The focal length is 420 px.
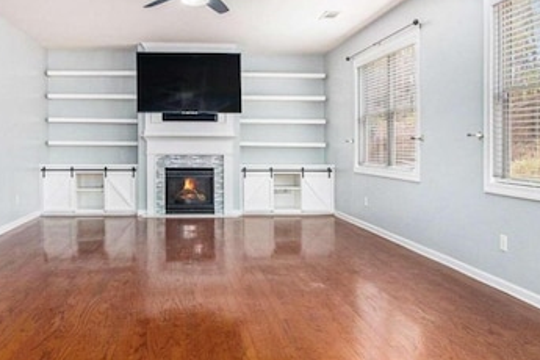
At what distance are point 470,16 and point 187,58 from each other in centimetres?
382

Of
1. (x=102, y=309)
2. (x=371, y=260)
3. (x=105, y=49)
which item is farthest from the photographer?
(x=105, y=49)

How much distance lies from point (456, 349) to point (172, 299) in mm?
1746

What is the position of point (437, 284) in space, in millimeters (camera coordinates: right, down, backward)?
(1284, 821, -3628)

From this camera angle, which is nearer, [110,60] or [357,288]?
[357,288]

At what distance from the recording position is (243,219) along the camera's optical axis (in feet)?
21.3

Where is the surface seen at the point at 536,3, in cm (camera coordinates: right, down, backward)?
(184, -126, -330)

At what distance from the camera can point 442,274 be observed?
3.89 m

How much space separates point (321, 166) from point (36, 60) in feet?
15.9

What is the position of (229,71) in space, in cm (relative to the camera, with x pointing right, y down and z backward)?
(-67, -169, -641)

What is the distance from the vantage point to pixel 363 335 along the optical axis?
257 cm

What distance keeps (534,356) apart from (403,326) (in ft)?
2.06

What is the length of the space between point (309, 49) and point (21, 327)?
5.93m

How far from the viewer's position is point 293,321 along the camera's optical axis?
2707 mm

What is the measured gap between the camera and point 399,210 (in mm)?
5108

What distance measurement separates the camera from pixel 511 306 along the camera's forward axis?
322cm

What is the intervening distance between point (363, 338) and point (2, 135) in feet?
15.7

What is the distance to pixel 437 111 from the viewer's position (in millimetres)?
4378

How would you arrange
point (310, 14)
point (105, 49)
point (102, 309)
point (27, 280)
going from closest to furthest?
point (102, 309) → point (27, 280) → point (310, 14) → point (105, 49)

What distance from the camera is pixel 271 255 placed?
172 inches

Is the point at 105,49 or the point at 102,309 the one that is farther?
the point at 105,49

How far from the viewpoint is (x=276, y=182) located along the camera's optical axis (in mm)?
7354
